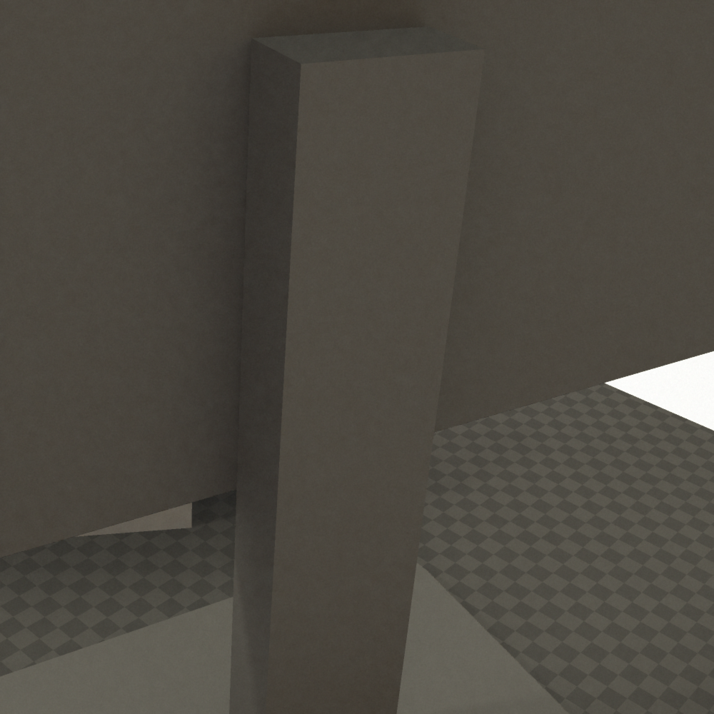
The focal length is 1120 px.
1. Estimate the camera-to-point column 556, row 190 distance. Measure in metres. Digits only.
0.367
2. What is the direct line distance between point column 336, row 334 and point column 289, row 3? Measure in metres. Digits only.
0.087
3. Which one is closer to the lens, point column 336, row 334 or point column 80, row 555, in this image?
point column 336, row 334
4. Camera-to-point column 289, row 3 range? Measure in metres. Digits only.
0.284
